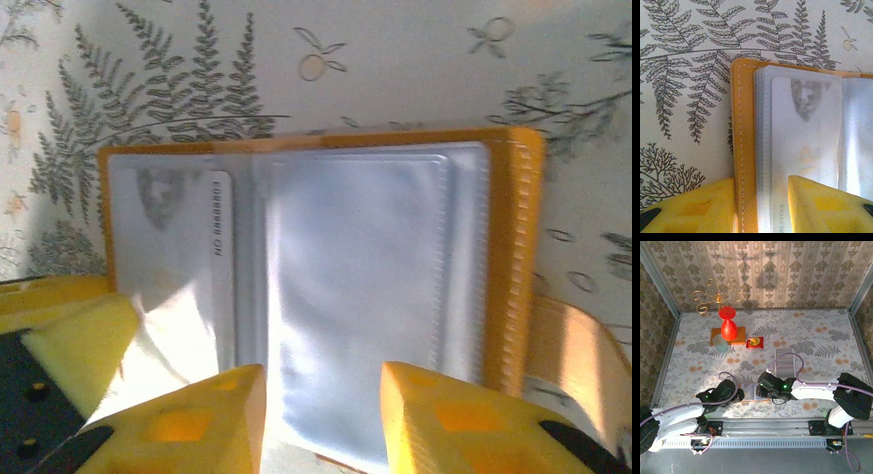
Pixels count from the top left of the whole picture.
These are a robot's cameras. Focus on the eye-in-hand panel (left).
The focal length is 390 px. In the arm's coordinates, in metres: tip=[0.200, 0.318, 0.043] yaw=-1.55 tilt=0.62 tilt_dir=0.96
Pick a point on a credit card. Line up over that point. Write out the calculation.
Credit card: at (169, 248)
Where the gripper would land: (360, 352)
Error right in the image ≈ -0.073 m
Error up in the image ≈ 0.028 m
Image right, in the arm's axes = (cos(yaw), sin(yaw)) = (cos(-1.55), sin(-1.55)) = (0.021, -1.000)
Image up, in the arm's axes = (-sin(yaw), cos(yaw)) = (1.000, 0.021)
Move = error right × image right + error up × image up = -0.073 × (0.021, -1.000) + 0.028 × (1.000, 0.021) = (0.026, 0.074) m
Goal = tip + move = (0.200, 0.318) + (0.026, 0.074) = (0.226, 0.392) m
Length of the move = √(0.026² + 0.074²) = 0.078 m
Lined up before the move (within 0.02 m)? 0.078 ≥ 0.02, so no
